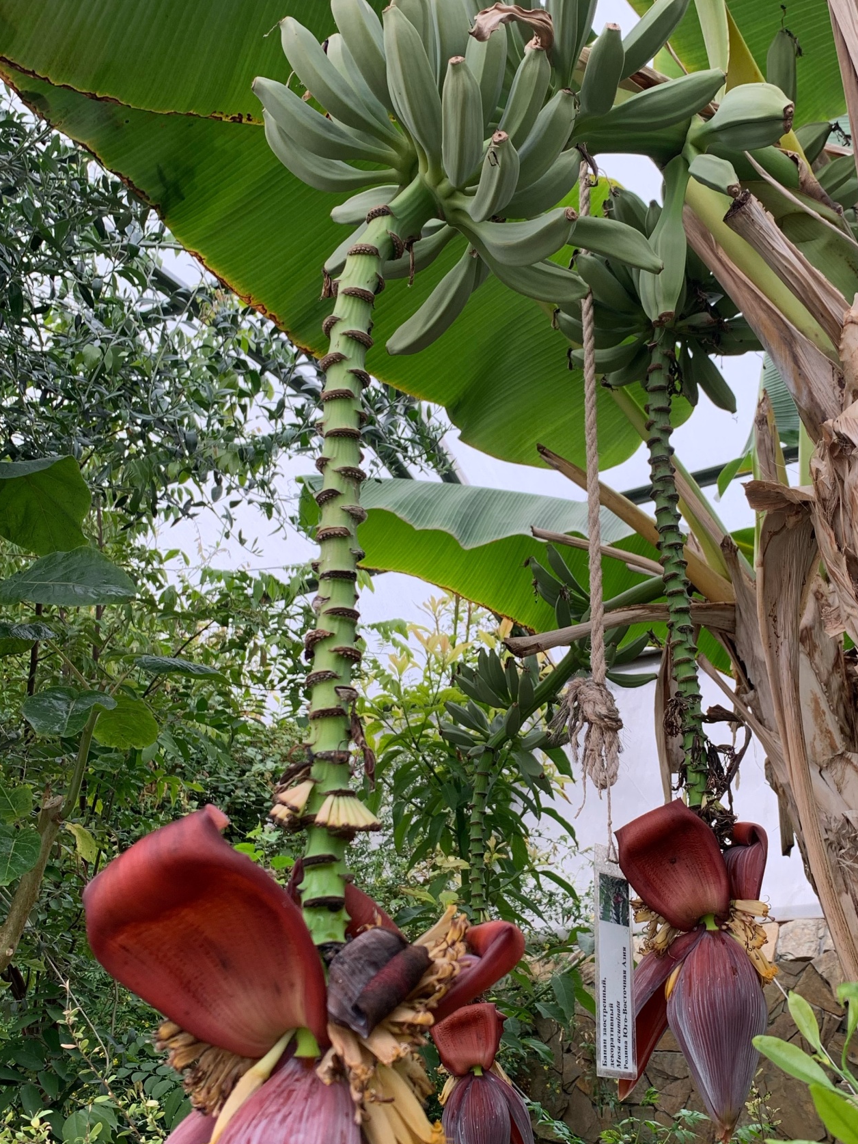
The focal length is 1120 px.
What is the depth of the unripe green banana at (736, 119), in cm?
72.5
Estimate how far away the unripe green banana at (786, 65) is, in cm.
90.6
